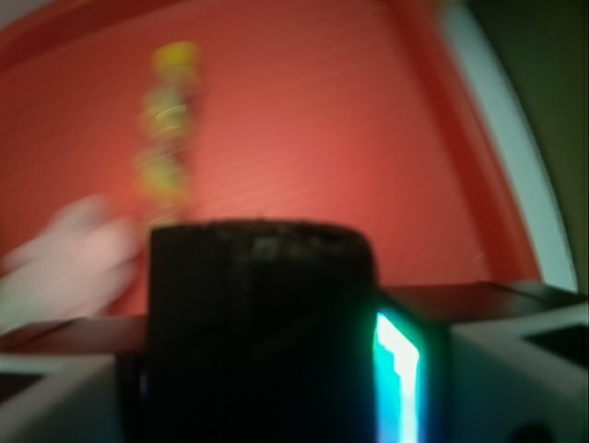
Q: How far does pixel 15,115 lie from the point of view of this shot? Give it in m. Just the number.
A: 0.174
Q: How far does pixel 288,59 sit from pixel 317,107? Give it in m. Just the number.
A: 0.035
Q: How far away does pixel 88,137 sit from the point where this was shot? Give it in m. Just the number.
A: 0.174
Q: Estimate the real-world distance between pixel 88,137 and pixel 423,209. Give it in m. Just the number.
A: 0.200
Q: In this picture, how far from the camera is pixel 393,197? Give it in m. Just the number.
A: 0.172
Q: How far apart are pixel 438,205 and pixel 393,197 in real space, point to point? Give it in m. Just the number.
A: 0.027
